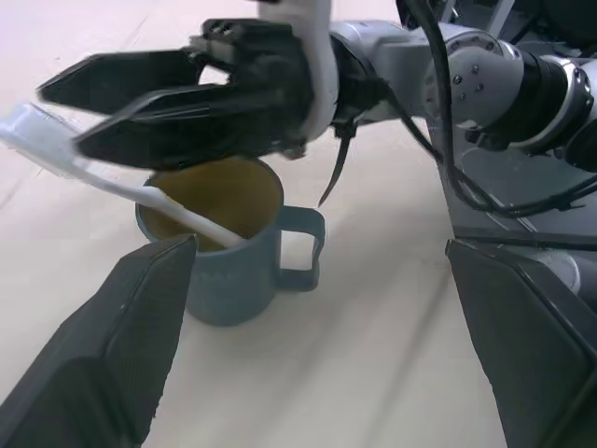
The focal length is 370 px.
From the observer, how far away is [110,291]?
6.6 cm

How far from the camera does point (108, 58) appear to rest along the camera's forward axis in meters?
0.160

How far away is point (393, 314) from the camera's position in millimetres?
255

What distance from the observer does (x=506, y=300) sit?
74mm

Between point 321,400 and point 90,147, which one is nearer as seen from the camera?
point 90,147

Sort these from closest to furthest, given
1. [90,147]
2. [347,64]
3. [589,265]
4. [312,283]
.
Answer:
[90,147], [347,64], [312,283], [589,265]

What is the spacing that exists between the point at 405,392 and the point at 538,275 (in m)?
0.178

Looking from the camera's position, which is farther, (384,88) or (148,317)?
(384,88)

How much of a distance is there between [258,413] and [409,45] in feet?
0.745

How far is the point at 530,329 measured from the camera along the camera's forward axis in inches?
2.64

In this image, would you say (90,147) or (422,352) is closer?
(90,147)

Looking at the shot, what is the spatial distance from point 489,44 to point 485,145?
7.7 cm

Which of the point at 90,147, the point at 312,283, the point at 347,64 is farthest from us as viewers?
the point at 312,283

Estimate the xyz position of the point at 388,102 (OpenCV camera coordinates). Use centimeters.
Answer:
(5.1, -7.0, 20.7)

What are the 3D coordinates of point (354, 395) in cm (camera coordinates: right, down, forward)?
(3.4, 10.4, 22.2)

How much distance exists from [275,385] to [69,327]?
186 millimetres

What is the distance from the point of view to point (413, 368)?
0.232 metres

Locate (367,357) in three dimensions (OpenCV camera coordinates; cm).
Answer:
(4.5, 8.5, 23.7)

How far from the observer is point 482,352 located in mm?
83

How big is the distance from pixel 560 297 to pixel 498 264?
15 mm

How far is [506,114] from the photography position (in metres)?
0.240

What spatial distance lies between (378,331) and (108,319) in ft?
0.697

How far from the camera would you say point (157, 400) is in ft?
0.241
